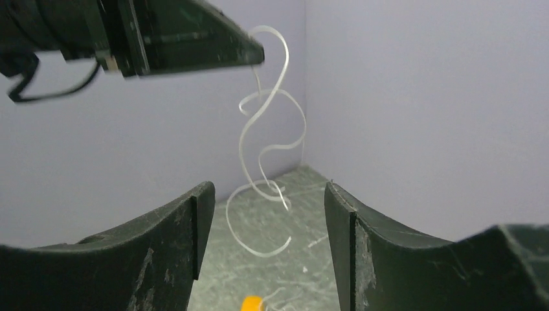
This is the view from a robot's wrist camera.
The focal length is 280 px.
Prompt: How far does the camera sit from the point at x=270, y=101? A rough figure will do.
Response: 32 inches

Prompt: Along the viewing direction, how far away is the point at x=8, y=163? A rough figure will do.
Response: 20 inches

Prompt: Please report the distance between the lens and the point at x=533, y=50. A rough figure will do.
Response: 16 inches

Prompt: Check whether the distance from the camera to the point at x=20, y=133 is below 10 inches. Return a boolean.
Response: False

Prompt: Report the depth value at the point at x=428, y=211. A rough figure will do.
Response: 25 inches

